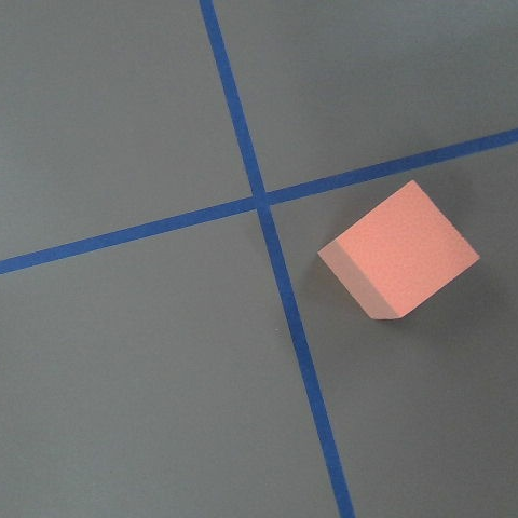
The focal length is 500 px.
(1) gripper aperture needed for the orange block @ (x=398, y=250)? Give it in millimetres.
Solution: ~79mm
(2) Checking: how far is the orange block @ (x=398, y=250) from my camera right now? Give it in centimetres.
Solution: ~30.7cm
